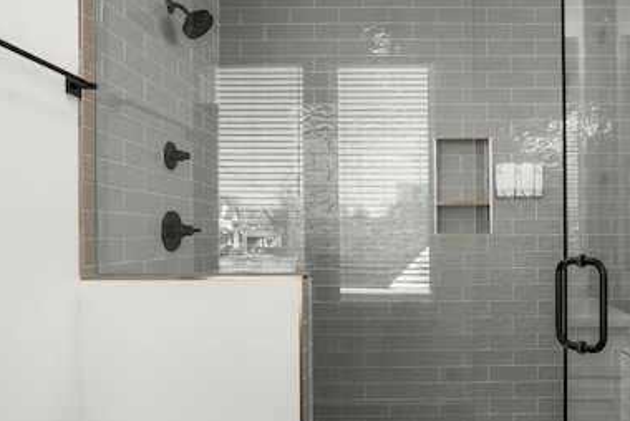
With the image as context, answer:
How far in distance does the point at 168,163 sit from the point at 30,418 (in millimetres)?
887

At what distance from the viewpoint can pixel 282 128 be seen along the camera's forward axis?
6.91ft

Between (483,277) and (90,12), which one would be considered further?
(483,277)

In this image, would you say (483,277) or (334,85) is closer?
(334,85)

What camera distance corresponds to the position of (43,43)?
6.08 ft

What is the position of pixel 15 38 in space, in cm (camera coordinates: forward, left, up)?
(172, 78, 45)

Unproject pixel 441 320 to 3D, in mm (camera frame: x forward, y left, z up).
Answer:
(2047, -449, -390)

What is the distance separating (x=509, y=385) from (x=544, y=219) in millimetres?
922

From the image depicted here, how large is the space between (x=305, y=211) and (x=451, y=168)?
1.74 feet

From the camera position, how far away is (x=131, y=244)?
6.83 ft

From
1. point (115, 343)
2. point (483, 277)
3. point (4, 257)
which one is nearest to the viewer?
point (4, 257)

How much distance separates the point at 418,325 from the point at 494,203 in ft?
4.46

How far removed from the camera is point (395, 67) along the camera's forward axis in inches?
81.8

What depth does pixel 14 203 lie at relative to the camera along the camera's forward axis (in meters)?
1.68

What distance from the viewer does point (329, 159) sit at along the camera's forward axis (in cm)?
209

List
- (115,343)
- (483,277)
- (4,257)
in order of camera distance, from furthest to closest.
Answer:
(483,277), (115,343), (4,257)

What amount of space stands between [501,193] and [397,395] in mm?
1522

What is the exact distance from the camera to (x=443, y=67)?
2.06 metres

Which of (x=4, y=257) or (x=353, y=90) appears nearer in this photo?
(x=4, y=257)

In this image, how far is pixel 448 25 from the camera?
2064 millimetres

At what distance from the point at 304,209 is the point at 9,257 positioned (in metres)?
0.87

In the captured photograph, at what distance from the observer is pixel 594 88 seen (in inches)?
65.9

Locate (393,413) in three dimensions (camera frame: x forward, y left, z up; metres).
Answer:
(2.04, -0.28, -0.72)
